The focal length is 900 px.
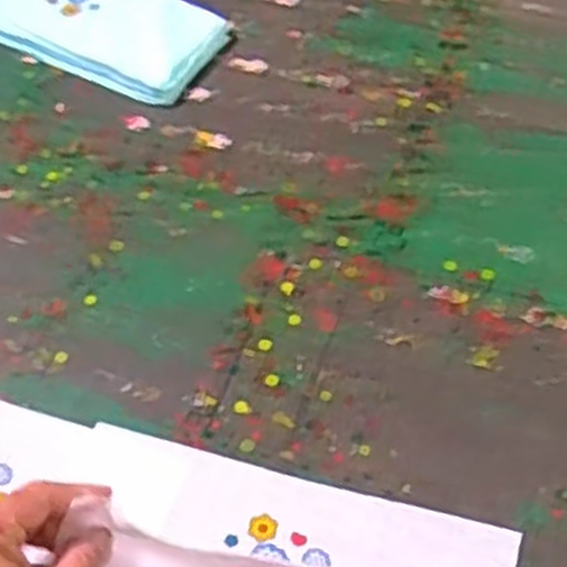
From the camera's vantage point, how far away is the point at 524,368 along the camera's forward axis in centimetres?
65.7

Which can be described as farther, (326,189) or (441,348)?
(326,189)

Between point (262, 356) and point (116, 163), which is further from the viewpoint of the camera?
point (116, 163)

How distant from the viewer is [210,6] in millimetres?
908

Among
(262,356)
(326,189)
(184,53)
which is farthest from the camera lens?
(184,53)

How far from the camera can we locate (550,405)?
640 millimetres

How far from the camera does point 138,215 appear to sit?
2.438 feet

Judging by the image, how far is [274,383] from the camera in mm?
648

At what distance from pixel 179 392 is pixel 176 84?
1.020 feet

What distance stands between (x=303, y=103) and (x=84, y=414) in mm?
352

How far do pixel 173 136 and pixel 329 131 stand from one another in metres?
0.133

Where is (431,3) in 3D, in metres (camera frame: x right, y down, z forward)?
(0.133, -0.254, 0.904)

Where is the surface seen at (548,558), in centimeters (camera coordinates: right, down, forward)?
(16.6, 17.3, 56.8)

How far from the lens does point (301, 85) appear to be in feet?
2.748

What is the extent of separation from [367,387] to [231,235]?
0.175 m

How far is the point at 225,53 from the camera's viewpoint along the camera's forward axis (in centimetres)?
86.5

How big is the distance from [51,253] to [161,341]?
12.6 centimetres

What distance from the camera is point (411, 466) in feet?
1.992

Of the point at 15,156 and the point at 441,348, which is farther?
the point at 15,156

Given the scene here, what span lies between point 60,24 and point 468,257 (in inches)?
17.08

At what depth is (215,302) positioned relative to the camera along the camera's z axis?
689 millimetres

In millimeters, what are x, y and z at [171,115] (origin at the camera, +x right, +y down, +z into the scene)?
(-100, -145, 814)

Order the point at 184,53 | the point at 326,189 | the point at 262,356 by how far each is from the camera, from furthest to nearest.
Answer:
the point at 184,53 > the point at 326,189 > the point at 262,356
